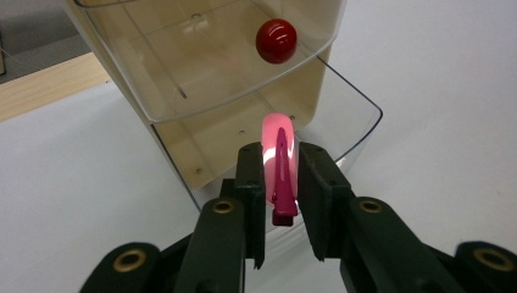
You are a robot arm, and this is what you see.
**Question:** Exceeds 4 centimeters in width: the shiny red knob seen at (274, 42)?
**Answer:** no

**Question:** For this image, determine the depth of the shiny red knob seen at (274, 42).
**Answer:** It's 10.5 centimeters away.

